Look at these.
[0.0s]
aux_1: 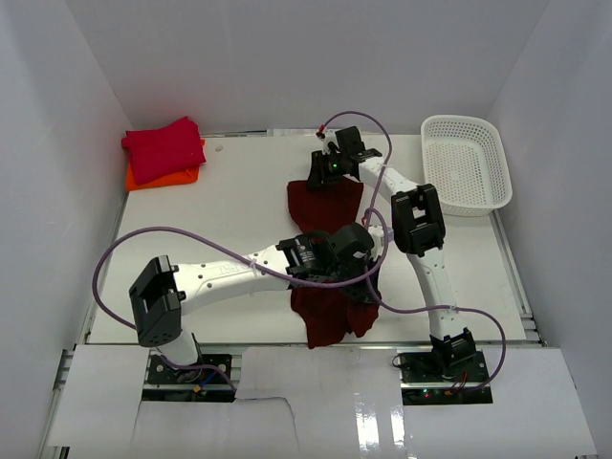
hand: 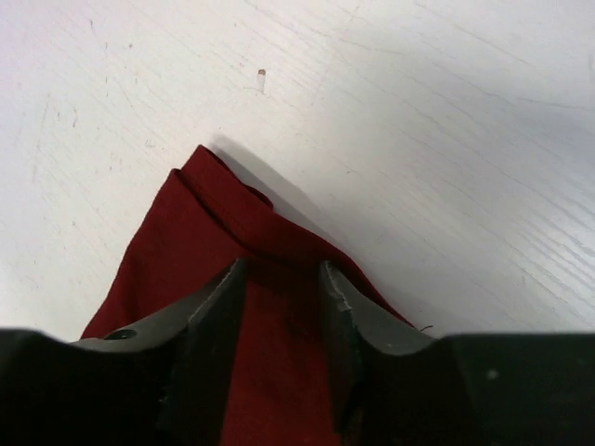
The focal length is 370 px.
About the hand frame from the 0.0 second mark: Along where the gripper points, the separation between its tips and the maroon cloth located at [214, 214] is 0.03 meters.
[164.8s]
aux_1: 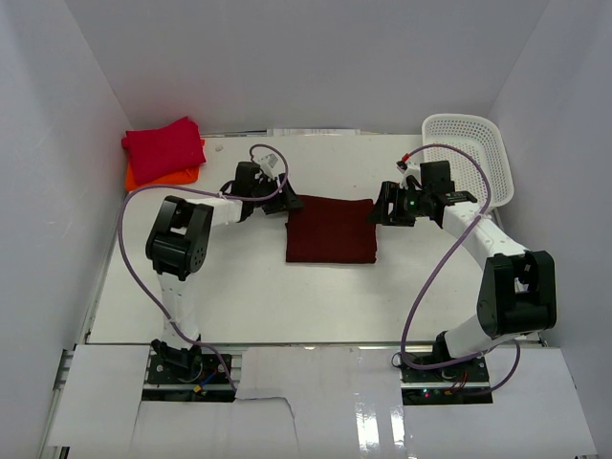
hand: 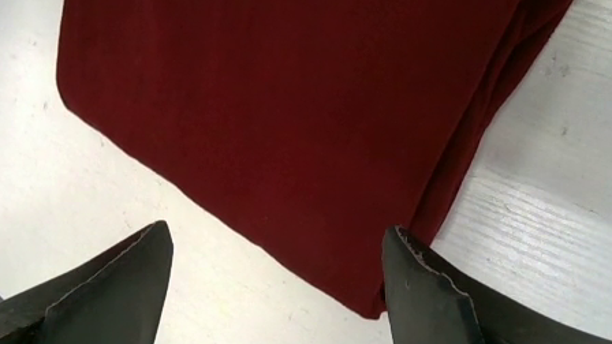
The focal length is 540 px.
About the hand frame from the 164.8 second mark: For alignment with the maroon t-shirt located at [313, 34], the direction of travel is right.
